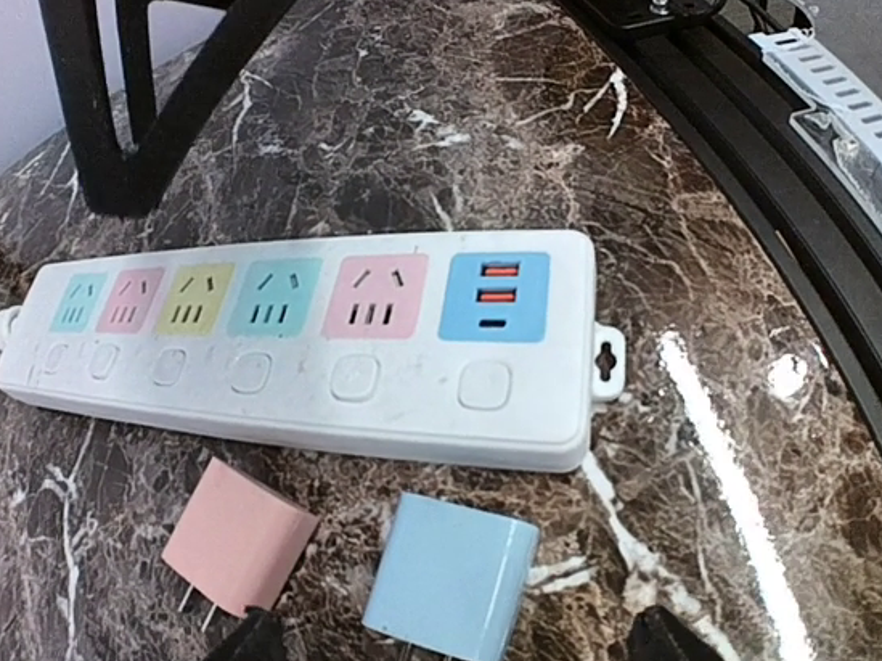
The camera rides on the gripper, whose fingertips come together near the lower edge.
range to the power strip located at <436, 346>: 173 millimetres
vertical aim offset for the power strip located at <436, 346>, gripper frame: 18 millimetres up
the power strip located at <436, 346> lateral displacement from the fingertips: 8 millimetres left
